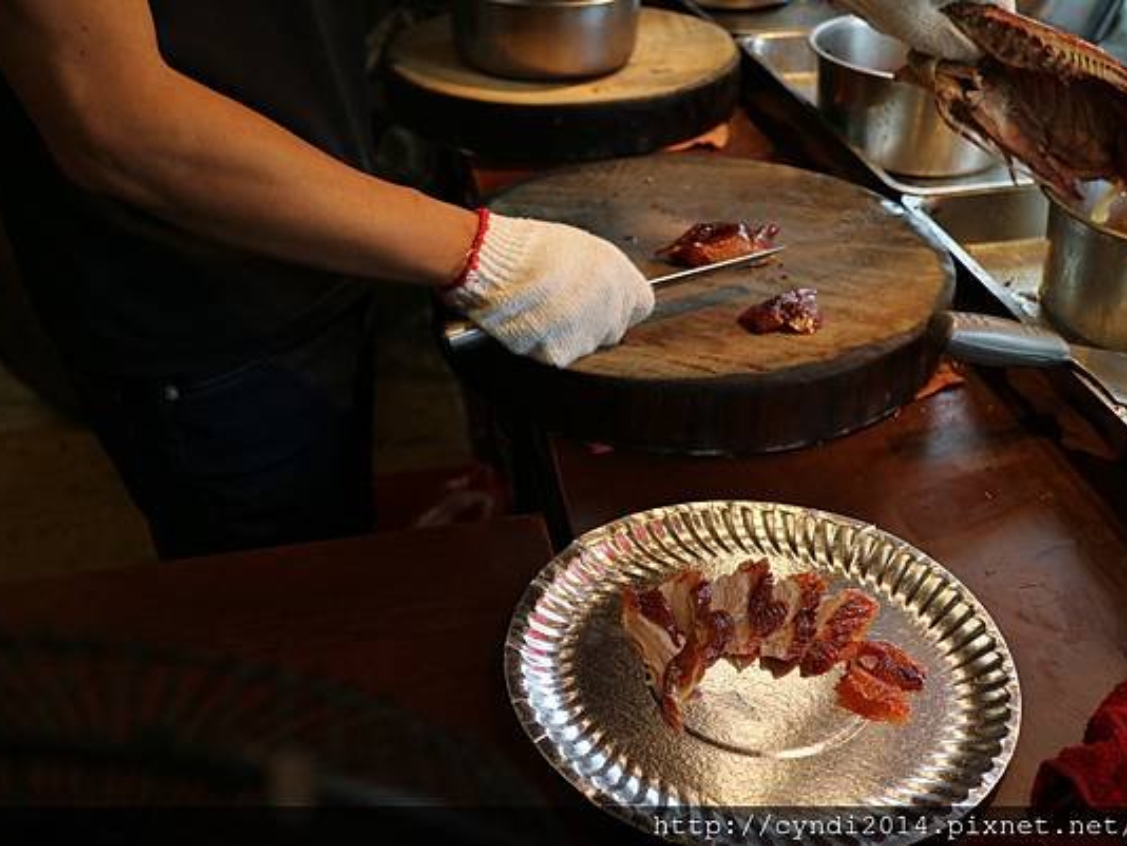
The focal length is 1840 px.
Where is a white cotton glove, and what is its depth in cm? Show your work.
Pixel: (549, 290)
Opposite edges: (465, 273), (653, 309)
Size in pixels = √((653 - 465)² + (309 - 273)²) = 191 px
Actual size ≈ 12.3 cm
Distance from the camera = focal length · actual size / size in pixels = 1840 · 12.3 / 191 = 118.5 cm
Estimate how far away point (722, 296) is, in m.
1.269
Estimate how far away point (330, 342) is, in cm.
140.3
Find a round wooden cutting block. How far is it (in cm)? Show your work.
Pixel: (699, 315)
Opposite edges: (467, 374), (948, 302)
Size in pixels = √((948 - 467)² + (374 - 302)²) = 486 px
Actual size ≈ 32.3 cm
Distance from the camera = focal length · actual size / size in pixels = 1840 · 32.3 / 486 = 122.3 cm
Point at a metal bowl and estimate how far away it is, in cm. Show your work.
Pixel: (885, 104)
Opposite edges: (813, 30), (954, 176)
Size in pixels = √((954 - 813)² + (176 - 30)²) = 203 px
Actual size ≈ 17.0 cm
Distance from the camera = focal length · actual size / size in pixels = 1840 · 17.0 / 203 = 154.1 cm
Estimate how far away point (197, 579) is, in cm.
107.2
